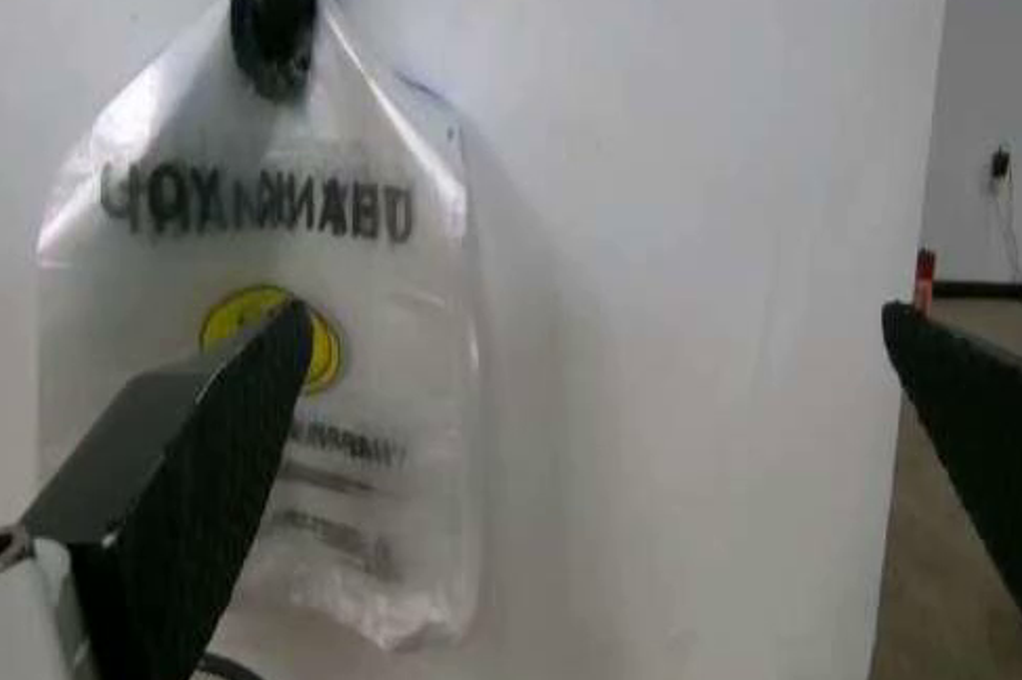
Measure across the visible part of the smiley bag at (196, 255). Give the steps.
Real size ≈ 29.0 cm
Endpoints: (38, 257), (466, 252)
Size in pixels = √((466 − 38)² + (257 − 252)²) = 428 px
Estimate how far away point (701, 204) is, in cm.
54.9
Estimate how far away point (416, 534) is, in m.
0.518
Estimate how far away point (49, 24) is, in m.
0.532
